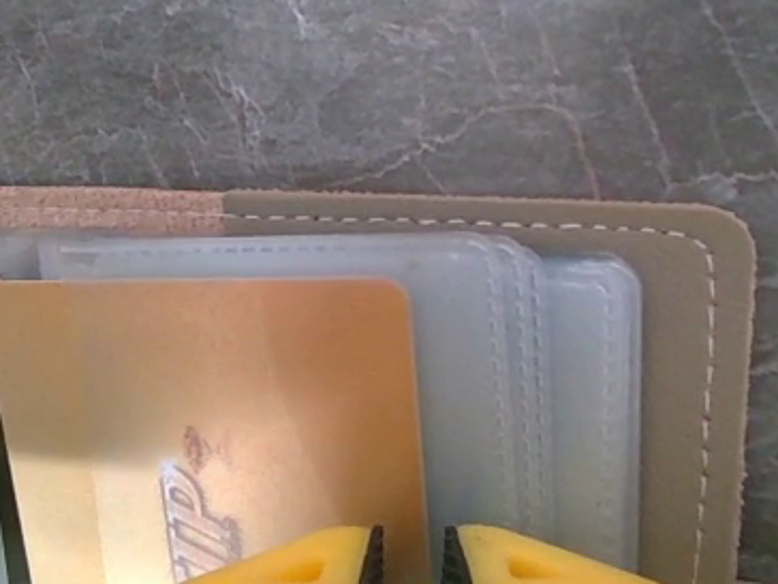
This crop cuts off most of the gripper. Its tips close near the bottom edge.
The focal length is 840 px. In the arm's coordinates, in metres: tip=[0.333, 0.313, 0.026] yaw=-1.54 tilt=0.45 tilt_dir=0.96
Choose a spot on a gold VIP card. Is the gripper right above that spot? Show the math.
Gold VIP card: at (193, 362)
Where the gripper would land: (418, 562)
Error right in the image ≈ -0.028 m
Error up in the image ≈ 0.020 m
Image right, in the arm's axes = (cos(yaw), sin(yaw)) = (cos(-1.54), sin(-1.54)) = (0.031, -1.000)
Image up, in the arm's axes = (-sin(yaw), cos(yaw)) = (1.000, 0.031)
Move = error right * image right + error up * image up = -0.028 * (0.031, -1.000) + 0.020 * (1.000, 0.031) = (0.019, 0.029) m
Target = tip + move = (0.333, 0.313) + (0.019, 0.029) = (0.352, 0.342) m
Length of the move = sqrt(0.019^2 + 0.029^2) = 0.035 m
Lined up (within 0.02 m)? 0.035 >= 0.02, so no
